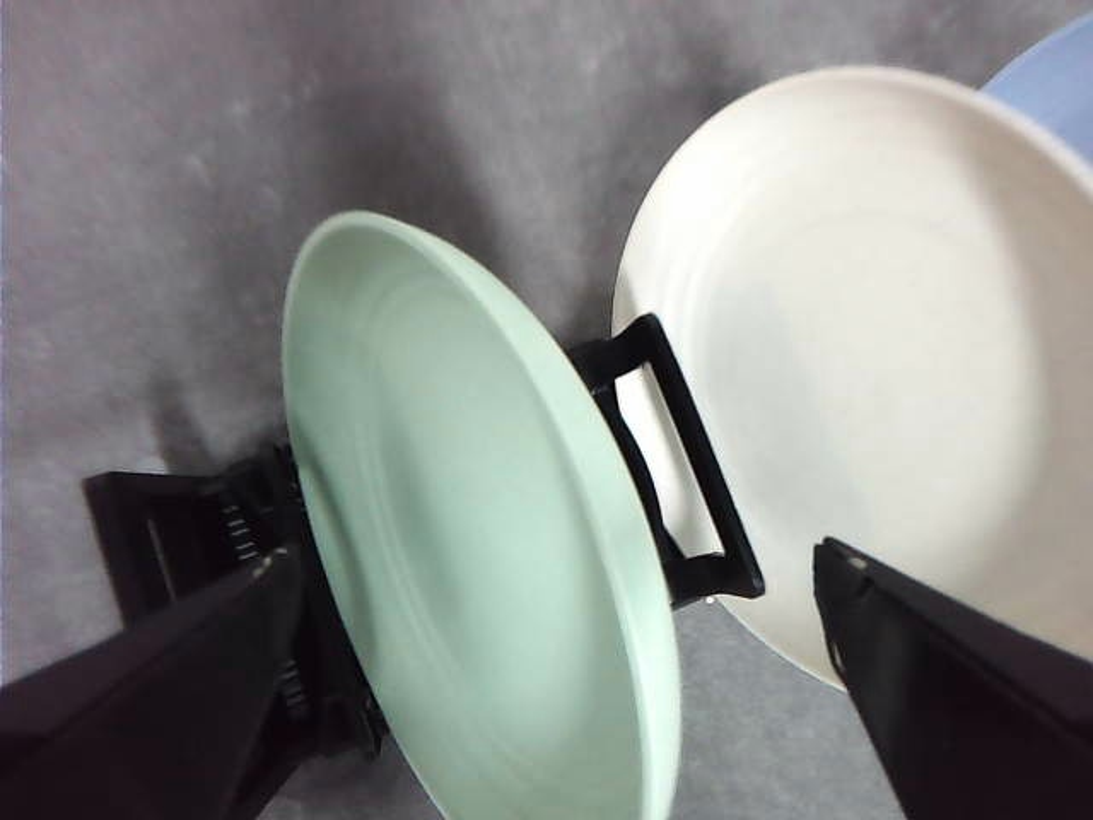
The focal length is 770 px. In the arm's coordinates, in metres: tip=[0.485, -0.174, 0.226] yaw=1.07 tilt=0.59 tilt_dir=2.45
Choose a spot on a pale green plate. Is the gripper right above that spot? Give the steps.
Pale green plate: at (487, 550)
Going straight down, the gripper lands at: (517, 575)
Gap right in the image ≈ -0.009 m
Gap up in the image ≈ 0.008 m
Image right, in the arm's axes = (cos(yaw), sin(yaw)) = (cos(1.07), sin(1.07)) = (0.480, 0.877)
Image up, in the arm's axes = (-sin(yaw), cos(yaw)) = (-0.877, 0.480)
Move = gap right * image right + gap up * image up = -0.009 * (0.480, 0.877) + 0.008 * (-0.877, 0.480) = (-0.011, -0.004) m
New position = tip + move = (0.485, -0.174) + (-0.011, -0.004) = (0.474, -0.178) m
Length of the move = sqrt((-0.011)^2 + (-0.004)^2) = 0.012 m
Lined up (within 0.02 m)? 0.012 < 0.02, so yes
